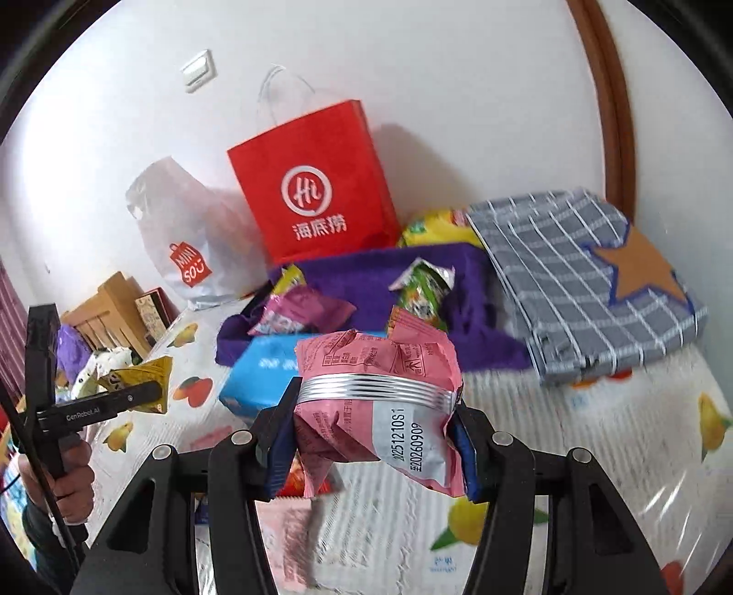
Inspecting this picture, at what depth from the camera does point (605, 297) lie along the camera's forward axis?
0.787 feet

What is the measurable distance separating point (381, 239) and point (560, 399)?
337mm

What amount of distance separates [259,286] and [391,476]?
44.3cm

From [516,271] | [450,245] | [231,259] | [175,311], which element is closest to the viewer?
[516,271]

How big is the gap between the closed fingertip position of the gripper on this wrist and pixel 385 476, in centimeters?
11.1

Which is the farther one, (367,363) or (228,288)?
(228,288)

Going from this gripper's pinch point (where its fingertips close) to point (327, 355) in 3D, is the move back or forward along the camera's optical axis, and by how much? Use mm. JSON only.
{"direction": "back", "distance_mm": 27}

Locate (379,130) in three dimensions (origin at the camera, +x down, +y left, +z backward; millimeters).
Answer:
(-326, -12, -432)

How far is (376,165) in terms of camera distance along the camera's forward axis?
38.9cm

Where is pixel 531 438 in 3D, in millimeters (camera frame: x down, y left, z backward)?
(100, -125, -180)

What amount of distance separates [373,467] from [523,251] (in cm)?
31.2

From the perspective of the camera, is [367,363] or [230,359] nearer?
[367,363]

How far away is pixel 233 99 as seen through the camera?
402 millimetres

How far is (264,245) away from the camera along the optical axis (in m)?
0.514

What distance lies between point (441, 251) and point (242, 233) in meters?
0.362

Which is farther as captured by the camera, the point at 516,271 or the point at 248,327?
the point at 248,327

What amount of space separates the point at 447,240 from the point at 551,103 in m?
0.357

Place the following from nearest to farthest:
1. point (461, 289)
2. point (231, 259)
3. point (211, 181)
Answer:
point (461, 289) < point (231, 259) < point (211, 181)

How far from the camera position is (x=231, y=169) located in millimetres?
499

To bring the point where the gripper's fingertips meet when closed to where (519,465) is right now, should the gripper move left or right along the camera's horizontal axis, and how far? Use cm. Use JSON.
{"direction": "right", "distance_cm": 3.9}

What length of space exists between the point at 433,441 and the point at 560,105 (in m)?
0.590

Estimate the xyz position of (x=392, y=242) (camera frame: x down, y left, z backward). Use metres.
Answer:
(-0.110, -0.031, -0.439)

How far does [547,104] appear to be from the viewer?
336mm

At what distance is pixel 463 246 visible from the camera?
14.93 inches

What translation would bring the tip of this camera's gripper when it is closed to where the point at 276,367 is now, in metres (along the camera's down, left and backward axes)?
(0.013, 0.086, -0.106)

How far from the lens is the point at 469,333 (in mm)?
242

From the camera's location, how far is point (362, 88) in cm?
38.5
